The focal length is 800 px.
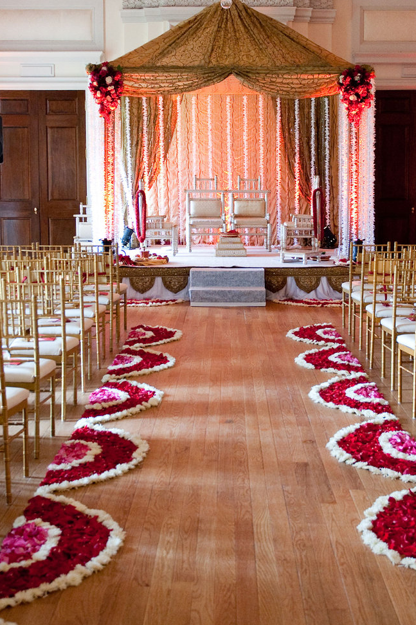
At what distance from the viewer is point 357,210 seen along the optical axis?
11.5 metres

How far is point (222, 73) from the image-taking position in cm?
973

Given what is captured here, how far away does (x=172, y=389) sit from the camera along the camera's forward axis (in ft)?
18.7

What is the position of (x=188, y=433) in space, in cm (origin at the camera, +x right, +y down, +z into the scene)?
(-11, 71, 477)

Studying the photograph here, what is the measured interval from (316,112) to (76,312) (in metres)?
6.85

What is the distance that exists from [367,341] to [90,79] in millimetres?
5321

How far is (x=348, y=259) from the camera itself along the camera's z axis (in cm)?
1078

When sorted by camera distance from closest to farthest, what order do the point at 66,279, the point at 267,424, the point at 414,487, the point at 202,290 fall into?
the point at 414,487, the point at 267,424, the point at 66,279, the point at 202,290

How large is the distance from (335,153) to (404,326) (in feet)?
22.2

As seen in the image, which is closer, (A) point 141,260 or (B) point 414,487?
(B) point 414,487

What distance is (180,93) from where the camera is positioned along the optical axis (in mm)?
11030

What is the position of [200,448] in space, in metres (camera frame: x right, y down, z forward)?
(-0.04, 0.75, 4.52)

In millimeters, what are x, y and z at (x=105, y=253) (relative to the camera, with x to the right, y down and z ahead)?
(-944, -550, 7399)

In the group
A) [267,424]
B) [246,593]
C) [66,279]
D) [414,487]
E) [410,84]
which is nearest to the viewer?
[246,593]

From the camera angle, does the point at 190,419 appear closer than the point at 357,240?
Yes

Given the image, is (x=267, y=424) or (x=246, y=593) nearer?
(x=246, y=593)

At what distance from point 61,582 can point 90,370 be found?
10.4ft

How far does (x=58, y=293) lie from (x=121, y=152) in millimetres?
6154

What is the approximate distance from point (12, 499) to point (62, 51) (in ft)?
31.2

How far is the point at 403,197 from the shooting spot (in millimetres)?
12267

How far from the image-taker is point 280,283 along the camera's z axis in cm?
1010

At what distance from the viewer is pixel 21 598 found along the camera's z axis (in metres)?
2.92

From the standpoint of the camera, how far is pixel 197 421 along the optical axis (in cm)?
499
